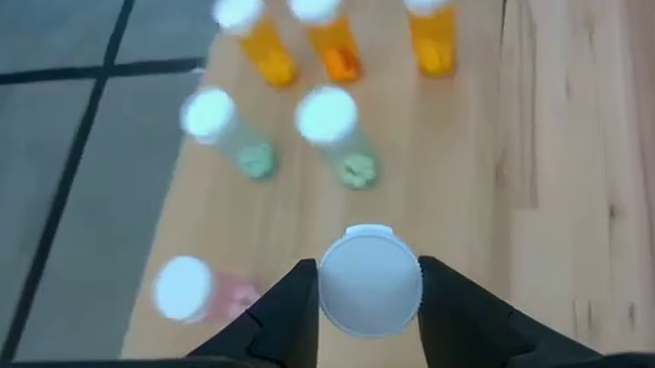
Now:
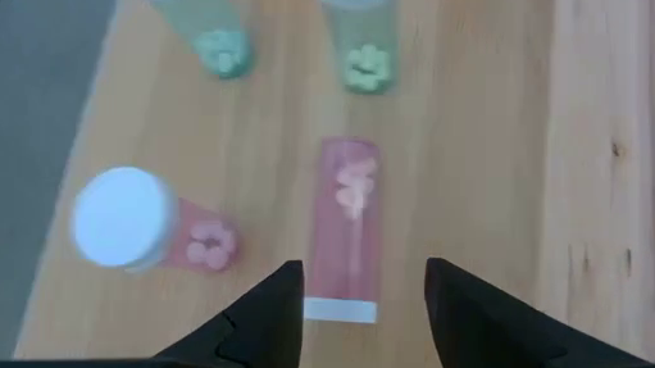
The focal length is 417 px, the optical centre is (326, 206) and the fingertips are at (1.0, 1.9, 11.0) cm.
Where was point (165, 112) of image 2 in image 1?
[216, 206]
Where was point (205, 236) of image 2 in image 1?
[241, 297]
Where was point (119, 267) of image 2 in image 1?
[182, 319]
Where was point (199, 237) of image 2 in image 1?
[236, 298]
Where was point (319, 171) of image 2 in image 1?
[323, 247]
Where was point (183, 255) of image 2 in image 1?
[225, 312]
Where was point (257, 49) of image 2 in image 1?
[280, 157]
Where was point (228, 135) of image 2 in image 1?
[259, 221]
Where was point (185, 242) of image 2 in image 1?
[226, 303]
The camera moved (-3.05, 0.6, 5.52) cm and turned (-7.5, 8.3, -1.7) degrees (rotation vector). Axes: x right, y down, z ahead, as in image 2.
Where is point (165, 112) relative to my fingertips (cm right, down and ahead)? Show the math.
Same point in image 1: (216, 206)
Lens distortion: small
With the camera's turn undone = (216, 206) rotated by (7.5, -8.3, 1.7) degrees = (148, 145)
Shift in y = 145 - 112 = 33 px
Pixels from centre = 145 - 206 = -61 px
Depth = (focal length × move down - pixels from centre × move ahead) / shift = (417 × 0.6 - (-61) × 5.52) / 33 = (250.2 - (-336.72)) / 33 = 586.92 / 33 = 17.8 cm
Right of the camera = (x - centre x) × depth / focal length = (165 - 326) × 17.8 / 417 = -6.9 cm
Down from the camera = (y - centre y) × depth / focal length = (112 - 206) × 17.8 / 417 = -4.0 cm
From the fingertips = (right, down, depth) - fingertips = (-6.9, -4.0, 17.8) - (1.0, 1.9, 11.0) = (-7.9, -5.9, 6.8) cm
Is that point where the fingertips would close? no
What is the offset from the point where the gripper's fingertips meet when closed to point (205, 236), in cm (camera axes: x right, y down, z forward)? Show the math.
Same point in image 1: (241, 297)
Lens distortion: small
With the camera's turn undone = (241, 297) rotated by (7.5, -8.3, 1.7) degrees = (176, 240)
Shift in x = 176 - 205 = -29 px
Pixels from centre = 176 - 326 = -150 px
Depth = (focal length × move right - pixels from centre × move ahead) / shift = (417 × (-3.05) - (-150) × 5.52) / (-29) = (-1271.85 - (-828)) / (-29) = -443.85 / (-29) = 15.3 cm
Right of the camera = (x - centre x) × depth / focal length = (205 - 326) × 15.3 / 417 = -4.4 cm
Down from the camera = (y - centre y) × depth / focal length = (236 - 206) × 15.3 / 417 = 1.1 cm
From the fingertips = (right, down, depth) - fingertips = (-4.4, 1.1, 15.3) - (1.0, 1.9, 11.0) = (-5.4, -0.8, 4.3) cm
Is that point where the fingertips would close? no
